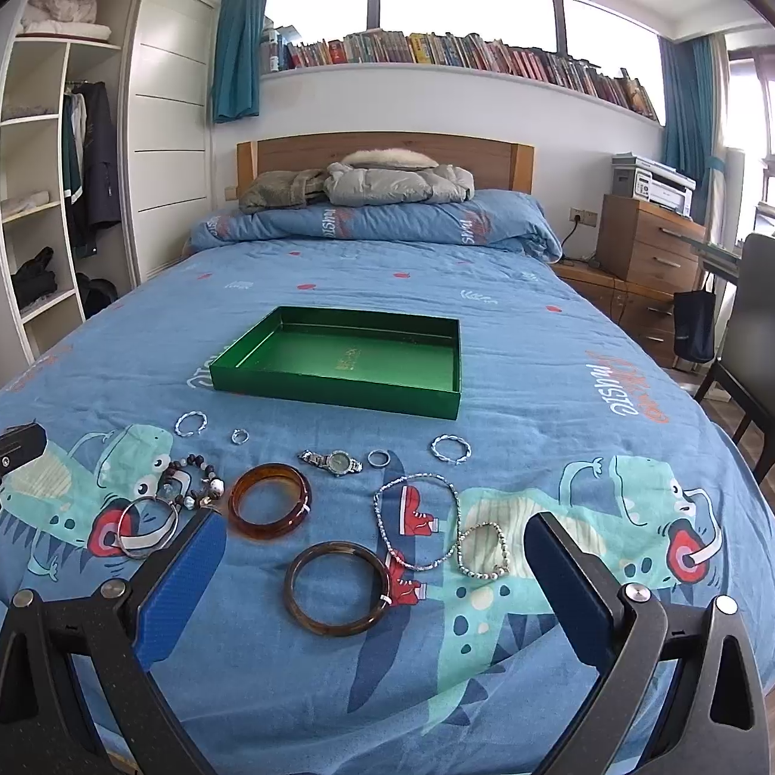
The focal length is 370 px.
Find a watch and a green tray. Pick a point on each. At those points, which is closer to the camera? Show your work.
Watch: at (338, 461), depth ~ 33.3 cm
Green tray: at (385, 362), depth ~ 49.5 cm
Depths: 33.3 < 49.5
Answer: watch
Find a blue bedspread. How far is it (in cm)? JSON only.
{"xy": [468, 679], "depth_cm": 17.5}
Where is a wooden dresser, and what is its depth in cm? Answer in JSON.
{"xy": [647, 264], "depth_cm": 133.5}
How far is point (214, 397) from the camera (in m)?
0.42
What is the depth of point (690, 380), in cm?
147.1
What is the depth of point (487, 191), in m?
1.42
